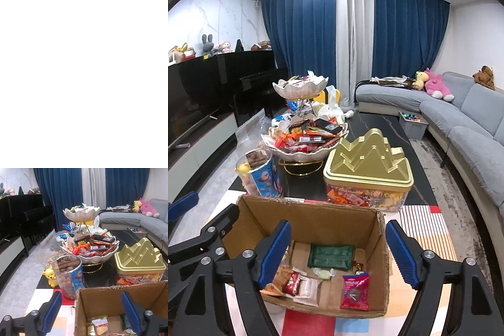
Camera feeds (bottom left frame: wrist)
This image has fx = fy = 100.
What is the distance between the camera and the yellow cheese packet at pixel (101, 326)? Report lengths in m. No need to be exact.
Around 0.22 meters.
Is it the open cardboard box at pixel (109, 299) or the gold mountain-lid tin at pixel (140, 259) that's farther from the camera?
The gold mountain-lid tin.
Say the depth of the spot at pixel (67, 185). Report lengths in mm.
Around 2105 millimeters.
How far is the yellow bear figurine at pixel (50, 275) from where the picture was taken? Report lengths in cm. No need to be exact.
Around 40 centimeters.
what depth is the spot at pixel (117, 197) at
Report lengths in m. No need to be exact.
Around 2.26 meters.
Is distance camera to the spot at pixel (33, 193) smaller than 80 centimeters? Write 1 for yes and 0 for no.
0
